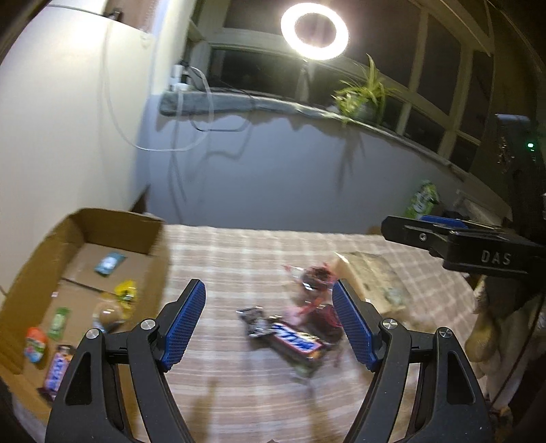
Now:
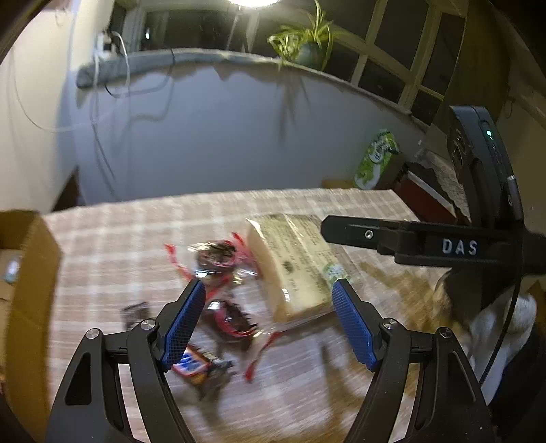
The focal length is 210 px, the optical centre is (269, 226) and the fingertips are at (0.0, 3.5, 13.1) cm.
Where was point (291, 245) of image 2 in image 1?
[367, 273]
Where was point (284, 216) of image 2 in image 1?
[360, 253]
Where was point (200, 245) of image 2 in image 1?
[306, 269]
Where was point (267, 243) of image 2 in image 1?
[353, 270]
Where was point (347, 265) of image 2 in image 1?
[403, 290]
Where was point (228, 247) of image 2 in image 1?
[325, 271]
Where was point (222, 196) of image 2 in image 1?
[308, 235]
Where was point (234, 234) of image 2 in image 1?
[324, 263]
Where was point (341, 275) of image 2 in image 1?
[399, 295]
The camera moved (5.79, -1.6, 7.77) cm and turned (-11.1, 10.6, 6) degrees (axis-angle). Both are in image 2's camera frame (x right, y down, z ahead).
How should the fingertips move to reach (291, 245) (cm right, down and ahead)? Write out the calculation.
In image 1: (367, 273)
Lens distortion: too large to triangulate
Depth: about 17.0 cm
Right of the camera = (x - centre x) * depth / focal length = (291 - 269) * 17.0 / 210 = 1.8 cm
Down from the camera = (y - centre y) * depth / focal length = (245 - 226) * 17.0 / 210 = 1.5 cm
Offset = (right, down, depth) - fingertips = (1.8, 1.5, 17.0) - (0.0, 3.5, 13.1) = (1.8, -2.0, 3.9) cm
Would the fingertips close on that exact spot? no
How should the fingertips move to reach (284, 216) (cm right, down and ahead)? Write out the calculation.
In image 1: (360, 253)
Lens distortion: too large to triangulate
Depth: about 19.2 cm
Right of the camera = (x - centre x) * depth / focal length = (284 - 269) * 19.2 / 210 = 1.4 cm
Down from the camera = (y - centre y) * depth / focal length = (216 - 226) * 19.2 / 210 = -0.9 cm
Offset = (right, down, depth) - fingertips = (1.4, -0.9, 19.2) - (0.0, 3.5, 13.1) = (1.4, -4.4, 6.1) cm
Would the fingertips close on that exact spot? no
